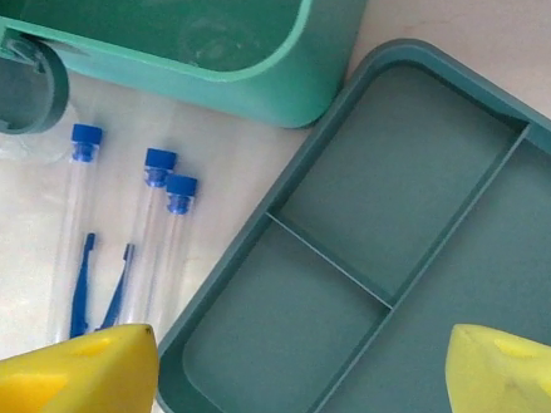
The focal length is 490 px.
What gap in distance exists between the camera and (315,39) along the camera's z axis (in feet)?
0.498

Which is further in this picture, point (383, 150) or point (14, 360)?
point (383, 150)

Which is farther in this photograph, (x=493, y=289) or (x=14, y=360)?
(x=493, y=289)

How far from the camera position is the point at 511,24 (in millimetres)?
233

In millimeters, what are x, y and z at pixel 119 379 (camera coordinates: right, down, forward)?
(-25, 27, 81)

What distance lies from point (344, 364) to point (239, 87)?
15.6 centimetres

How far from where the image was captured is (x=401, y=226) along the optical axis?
24.3 cm

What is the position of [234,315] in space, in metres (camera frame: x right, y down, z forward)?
(-0.021, 0.057, 0.262)

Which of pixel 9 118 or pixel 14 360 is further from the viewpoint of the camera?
pixel 9 118

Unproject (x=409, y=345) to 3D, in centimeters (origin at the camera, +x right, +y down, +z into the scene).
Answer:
(6.5, 6.7, 24.1)

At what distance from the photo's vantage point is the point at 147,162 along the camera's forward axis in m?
0.266

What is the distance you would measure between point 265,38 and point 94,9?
0.107 metres

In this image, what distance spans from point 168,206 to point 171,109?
0.178 ft

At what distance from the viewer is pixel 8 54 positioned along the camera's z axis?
0.160m

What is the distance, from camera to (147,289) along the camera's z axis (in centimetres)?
27.3

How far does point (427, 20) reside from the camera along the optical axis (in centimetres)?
24.2

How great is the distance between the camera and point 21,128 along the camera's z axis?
0.174m

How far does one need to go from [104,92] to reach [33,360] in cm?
23.3

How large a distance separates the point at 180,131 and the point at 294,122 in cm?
7.7

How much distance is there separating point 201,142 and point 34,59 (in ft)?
0.372

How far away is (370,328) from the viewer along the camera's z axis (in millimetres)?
243

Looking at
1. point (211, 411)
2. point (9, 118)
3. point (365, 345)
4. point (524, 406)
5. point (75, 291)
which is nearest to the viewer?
point (524, 406)

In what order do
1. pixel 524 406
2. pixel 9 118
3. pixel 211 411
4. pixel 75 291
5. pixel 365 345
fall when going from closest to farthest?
pixel 524 406 < pixel 9 118 < pixel 365 345 < pixel 211 411 < pixel 75 291
